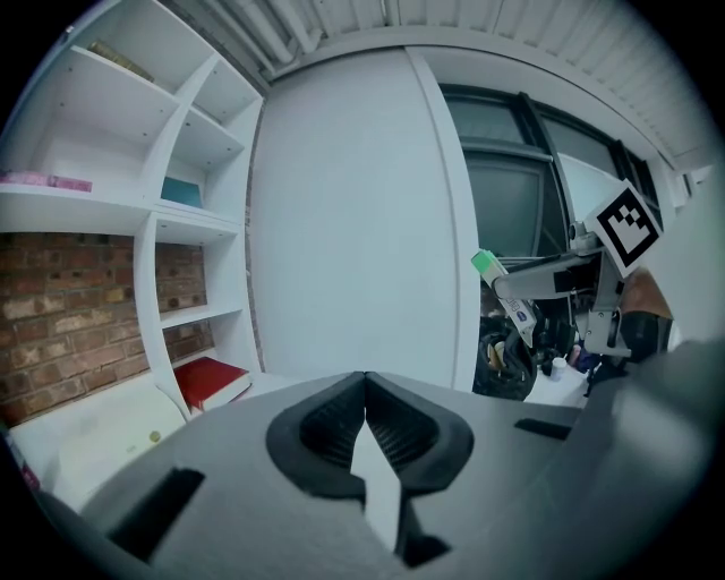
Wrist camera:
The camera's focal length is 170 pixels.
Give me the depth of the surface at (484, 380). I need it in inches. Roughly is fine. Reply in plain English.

The z-distance from the camera to the surface at (484, 380) is 29in.

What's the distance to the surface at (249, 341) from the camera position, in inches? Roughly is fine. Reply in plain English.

The depth of the surface at (249, 341) is 20in.

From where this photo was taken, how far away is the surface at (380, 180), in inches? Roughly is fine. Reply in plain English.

In camera coordinates, the surface at (380, 180) has a depth of 27in.

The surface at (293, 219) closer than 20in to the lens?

No

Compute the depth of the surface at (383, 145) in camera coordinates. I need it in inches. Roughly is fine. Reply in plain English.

The depth of the surface at (383, 145) is 26in.

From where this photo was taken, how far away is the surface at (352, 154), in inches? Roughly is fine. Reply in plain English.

Measured from the camera, the surface at (352, 154) is 27in away.

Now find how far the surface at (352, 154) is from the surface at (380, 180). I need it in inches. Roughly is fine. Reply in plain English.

Between the surface at (380, 180) and the surface at (352, 154), the distance is 8in.

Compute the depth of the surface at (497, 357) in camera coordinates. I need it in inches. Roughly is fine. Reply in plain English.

By my estimate, the surface at (497, 357) is 30in from the camera.

